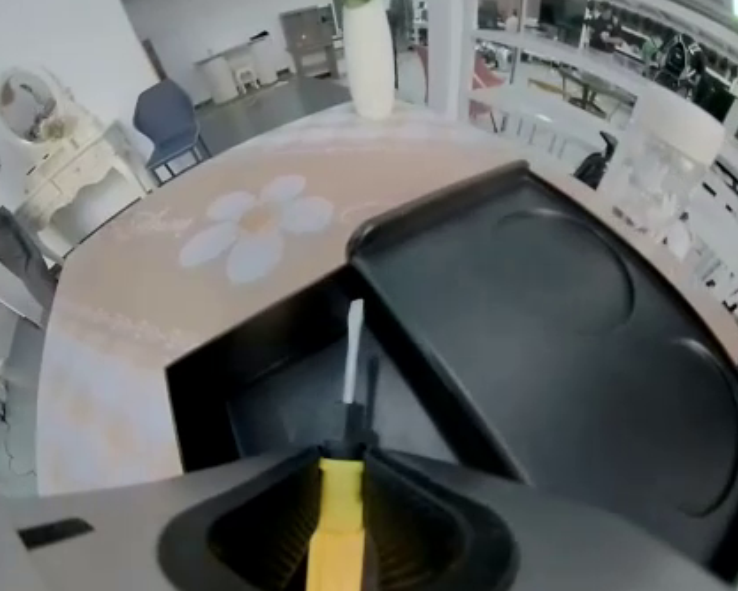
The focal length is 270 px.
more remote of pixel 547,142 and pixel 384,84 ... pixel 547,142
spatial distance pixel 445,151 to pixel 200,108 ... 5.42 meters
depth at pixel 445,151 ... 0.35 meters
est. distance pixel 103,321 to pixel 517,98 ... 2.50 meters
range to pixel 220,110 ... 3.38 meters
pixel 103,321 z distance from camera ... 0.24 meters
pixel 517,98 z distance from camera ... 1.64 meters
